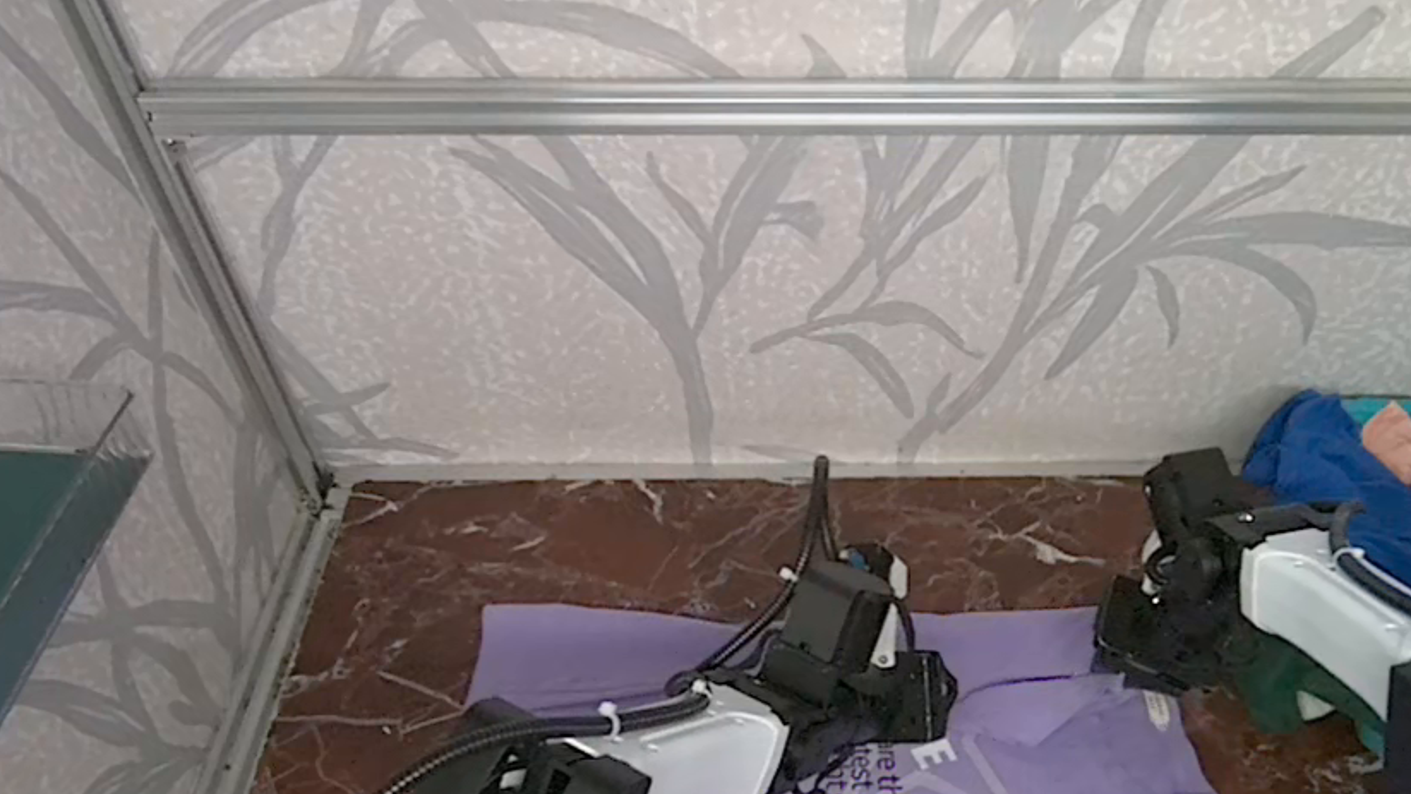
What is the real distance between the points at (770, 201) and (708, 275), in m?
0.094
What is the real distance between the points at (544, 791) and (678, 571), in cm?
58.6
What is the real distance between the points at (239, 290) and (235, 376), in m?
0.086
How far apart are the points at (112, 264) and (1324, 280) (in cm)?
100.6
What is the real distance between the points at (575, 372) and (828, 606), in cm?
51.3
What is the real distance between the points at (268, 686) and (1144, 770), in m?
0.762
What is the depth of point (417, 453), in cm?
127.0
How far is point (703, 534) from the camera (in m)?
1.205
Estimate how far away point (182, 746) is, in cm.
106.1
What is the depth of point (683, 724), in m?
0.661
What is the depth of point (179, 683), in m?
1.064
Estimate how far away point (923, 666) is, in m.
0.905
